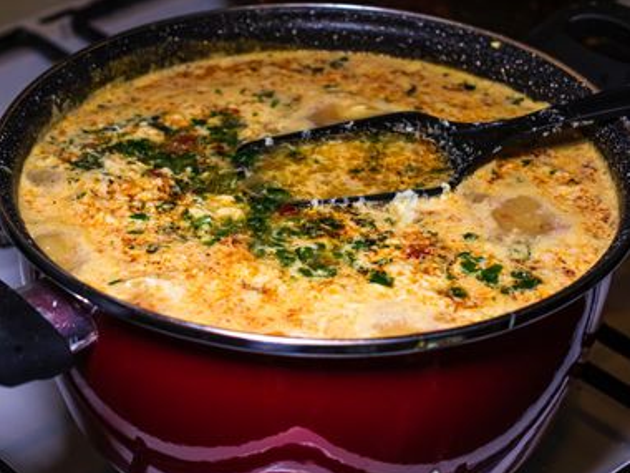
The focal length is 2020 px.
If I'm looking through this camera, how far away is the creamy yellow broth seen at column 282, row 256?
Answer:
About 81.3 cm.
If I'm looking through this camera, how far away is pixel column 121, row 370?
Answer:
About 75.9 cm.
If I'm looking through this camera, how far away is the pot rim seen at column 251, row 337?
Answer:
About 70.9 cm.
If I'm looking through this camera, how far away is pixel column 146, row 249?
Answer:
About 82.1 cm.
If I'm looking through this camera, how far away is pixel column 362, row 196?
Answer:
About 84.6 cm.
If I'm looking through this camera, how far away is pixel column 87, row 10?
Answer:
About 114.6 cm.
